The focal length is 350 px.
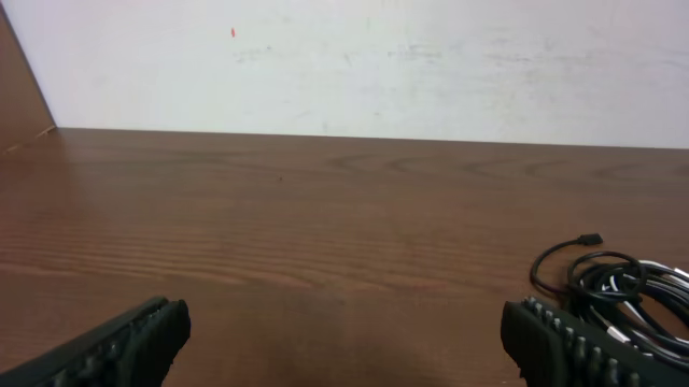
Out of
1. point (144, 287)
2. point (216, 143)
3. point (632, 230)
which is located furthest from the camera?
point (216, 143)

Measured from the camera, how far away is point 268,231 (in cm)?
39.4

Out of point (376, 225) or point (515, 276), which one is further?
point (376, 225)

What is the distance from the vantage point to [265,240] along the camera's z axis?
0.381m

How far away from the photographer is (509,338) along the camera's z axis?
92mm

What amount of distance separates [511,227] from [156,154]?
53.2 cm

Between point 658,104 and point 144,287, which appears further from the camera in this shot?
point 658,104

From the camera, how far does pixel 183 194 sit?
0.460 metres

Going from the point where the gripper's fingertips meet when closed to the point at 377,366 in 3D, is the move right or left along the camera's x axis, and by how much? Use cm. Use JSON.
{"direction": "right", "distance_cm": 2.3}

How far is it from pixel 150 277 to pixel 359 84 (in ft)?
1.342

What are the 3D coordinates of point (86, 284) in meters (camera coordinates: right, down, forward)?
(-0.243, 0.084, 0.322)

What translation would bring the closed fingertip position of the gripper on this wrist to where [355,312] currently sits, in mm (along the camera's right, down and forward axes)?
(8, 68, 205)

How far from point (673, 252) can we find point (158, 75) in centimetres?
74.7

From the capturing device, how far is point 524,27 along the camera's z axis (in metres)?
0.512

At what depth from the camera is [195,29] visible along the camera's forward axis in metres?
0.542

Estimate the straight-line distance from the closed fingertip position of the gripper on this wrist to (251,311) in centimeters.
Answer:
22.9

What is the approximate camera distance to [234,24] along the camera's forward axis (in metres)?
0.534

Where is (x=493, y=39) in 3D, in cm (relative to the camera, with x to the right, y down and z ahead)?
(22.0, -23.4, 52.3)

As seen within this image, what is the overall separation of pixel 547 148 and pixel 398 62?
29.2 cm

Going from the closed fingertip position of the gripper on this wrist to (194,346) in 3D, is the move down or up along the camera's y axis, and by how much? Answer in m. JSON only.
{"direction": "down", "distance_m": 0.085}

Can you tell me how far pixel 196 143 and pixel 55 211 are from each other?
0.225m

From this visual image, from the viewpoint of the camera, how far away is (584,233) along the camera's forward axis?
39.4 cm

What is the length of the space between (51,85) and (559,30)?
0.839 meters

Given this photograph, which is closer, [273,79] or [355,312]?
[355,312]

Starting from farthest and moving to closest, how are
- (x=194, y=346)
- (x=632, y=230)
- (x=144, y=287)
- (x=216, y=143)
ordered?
(x=216, y=143)
(x=632, y=230)
(x=144, y=287)
(x=194, y=346)

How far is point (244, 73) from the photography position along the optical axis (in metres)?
0.573

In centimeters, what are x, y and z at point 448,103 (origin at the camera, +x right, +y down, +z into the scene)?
(16.7, -15.0, 57.9)
